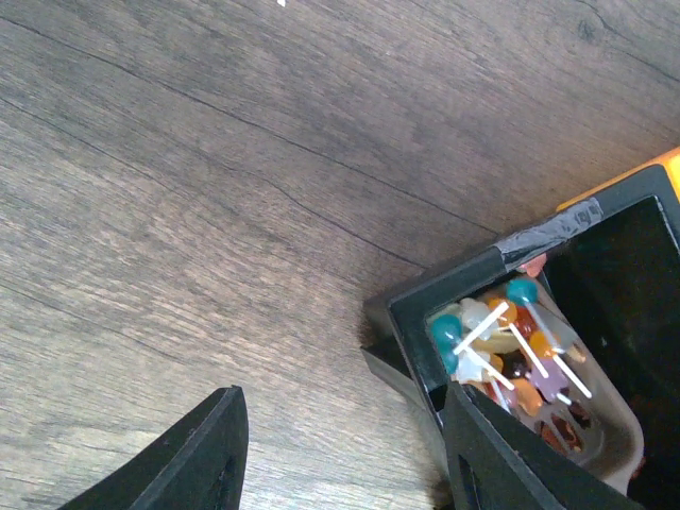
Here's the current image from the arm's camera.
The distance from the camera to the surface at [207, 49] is 198 mm.
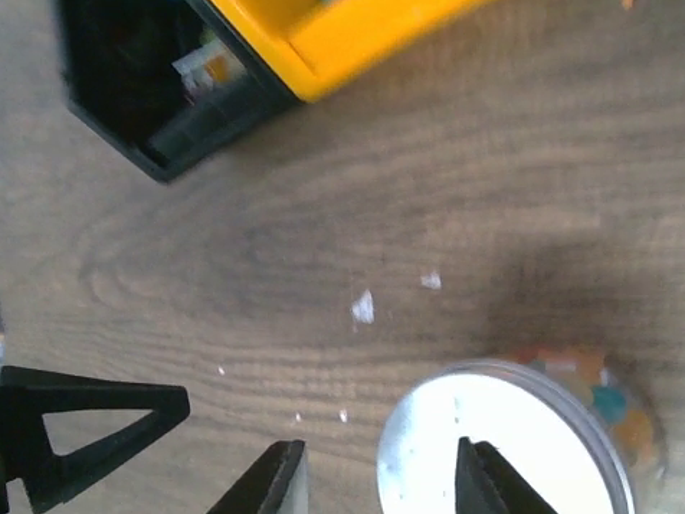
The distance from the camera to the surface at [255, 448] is 340 mm.
